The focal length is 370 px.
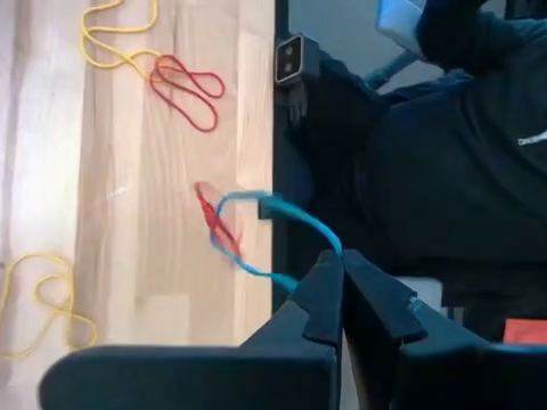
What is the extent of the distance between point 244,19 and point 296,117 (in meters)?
0.122

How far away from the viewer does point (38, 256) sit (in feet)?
0.959

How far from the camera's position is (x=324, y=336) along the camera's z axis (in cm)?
5.9

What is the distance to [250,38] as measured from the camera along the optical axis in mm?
410

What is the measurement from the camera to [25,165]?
0.293 m

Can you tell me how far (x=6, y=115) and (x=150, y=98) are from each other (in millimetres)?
109

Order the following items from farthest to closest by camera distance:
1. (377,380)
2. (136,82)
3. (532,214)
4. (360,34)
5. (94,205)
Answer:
(360,34) > (532,214) > (136,82) > (94,205) > (377,380)

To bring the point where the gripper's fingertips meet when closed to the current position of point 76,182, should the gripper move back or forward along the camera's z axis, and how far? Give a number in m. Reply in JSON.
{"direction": "forward", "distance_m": 0.202}

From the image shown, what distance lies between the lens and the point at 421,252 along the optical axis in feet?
2.448

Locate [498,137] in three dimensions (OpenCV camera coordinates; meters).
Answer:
(0.387, -0.117, 0.602)

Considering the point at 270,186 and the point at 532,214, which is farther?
the point at 532,214

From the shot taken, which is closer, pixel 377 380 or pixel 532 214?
pixel 377 380

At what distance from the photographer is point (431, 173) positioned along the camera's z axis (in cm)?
67.4

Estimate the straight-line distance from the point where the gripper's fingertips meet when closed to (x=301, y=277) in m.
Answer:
0.320

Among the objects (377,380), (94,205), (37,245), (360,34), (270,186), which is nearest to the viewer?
(377,380)

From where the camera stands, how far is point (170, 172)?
0.352m

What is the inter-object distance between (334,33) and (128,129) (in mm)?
1278

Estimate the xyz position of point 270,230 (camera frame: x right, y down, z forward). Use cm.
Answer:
(-0.2, 2.8, 40.4)

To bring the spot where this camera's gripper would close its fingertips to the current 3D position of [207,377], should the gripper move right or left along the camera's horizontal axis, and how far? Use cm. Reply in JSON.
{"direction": "left", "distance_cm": 2.5}

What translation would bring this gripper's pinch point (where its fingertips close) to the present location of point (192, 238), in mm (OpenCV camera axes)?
(-95, 12, 249)

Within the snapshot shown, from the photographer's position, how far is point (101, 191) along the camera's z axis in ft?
1.047

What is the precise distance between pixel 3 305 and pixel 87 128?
5.79 inches

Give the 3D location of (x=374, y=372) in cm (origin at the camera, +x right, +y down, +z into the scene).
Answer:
(1.9, 3.2, 6.9)

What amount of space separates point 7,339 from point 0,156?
0.133m

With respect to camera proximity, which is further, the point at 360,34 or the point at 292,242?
the point at 360,34

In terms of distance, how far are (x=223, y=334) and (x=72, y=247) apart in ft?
0.517

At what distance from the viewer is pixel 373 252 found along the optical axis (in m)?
0.803
